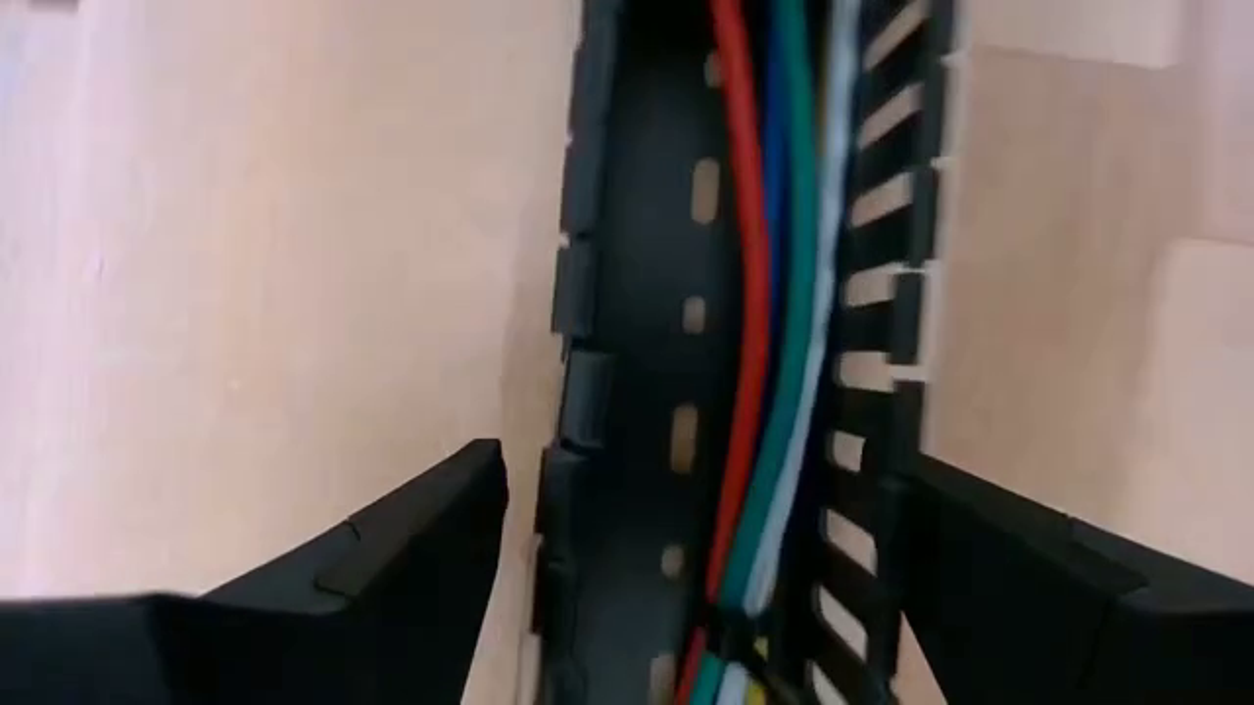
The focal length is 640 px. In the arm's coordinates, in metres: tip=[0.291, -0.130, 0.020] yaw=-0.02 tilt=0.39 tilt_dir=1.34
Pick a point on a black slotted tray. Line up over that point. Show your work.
Black slotted tray: at (647, 294)
Spot straight below the gripper: (676, 459)
Gap right in the image ≈ -0.005 m
Gap up in the image ≈ 0.033 m
Image right, in the arm's axes = (cos(yaw), sin(yaw)) = (cos(-0.02), sin(-0.02)) = (1.000, -0.020)
Image up, in the arm's axes = (-sin(yaw), cos(yaw)) = (0.020, 1.000)
Move = gap right · image right + gap up · image up = -0.005 · (1.000, -0.020) + 0.033 · (0.020, 1.000) = (-0.004, 0.033) m
Target = tip + move = (0.291, -0.130) + (-0.004, 0.033) = (0.287, -0.097) m
Length of the move = √((-0.004)² + 0.033²) = 0.033 m
Lined up before moving (within 0.02 m)? 0.033 ≥ 0.02, so no
